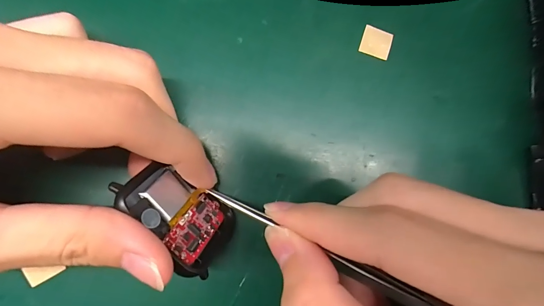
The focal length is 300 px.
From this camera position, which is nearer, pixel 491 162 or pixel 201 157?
pixel 201 157

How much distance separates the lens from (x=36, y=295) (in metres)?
0.126

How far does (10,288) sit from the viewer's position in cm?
12.4

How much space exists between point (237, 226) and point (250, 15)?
0.221m

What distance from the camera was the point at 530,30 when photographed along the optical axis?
0.542 ft

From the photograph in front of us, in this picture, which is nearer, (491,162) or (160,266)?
(160,266)

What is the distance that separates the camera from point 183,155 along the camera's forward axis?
4.19 inches

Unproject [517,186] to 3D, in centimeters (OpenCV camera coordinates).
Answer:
(13.3, 1.8, 16.1)

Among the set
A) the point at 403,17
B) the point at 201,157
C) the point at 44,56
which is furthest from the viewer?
the point at 403,17

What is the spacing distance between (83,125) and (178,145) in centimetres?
3.0

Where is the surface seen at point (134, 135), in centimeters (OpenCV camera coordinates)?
(-4.2, -0.5, 9.0)

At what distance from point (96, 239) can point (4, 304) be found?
0.243 ft

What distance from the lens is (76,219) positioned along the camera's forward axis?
0.092m

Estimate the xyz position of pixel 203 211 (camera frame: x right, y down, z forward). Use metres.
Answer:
(-0.029, 0.025, 0.127)

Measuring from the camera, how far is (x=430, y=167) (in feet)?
0.742

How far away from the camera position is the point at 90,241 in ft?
0.302

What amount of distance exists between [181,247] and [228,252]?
3.1cm

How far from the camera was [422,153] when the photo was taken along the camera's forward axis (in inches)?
9.32

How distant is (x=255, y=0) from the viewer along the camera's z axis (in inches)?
11.03

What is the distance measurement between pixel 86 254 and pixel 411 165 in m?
0.230

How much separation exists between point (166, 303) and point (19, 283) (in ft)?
0.200

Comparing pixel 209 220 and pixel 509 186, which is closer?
pixel 209 220

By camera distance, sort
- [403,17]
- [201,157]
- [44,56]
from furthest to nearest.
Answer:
[403,17]
[201,157]
[44,56]
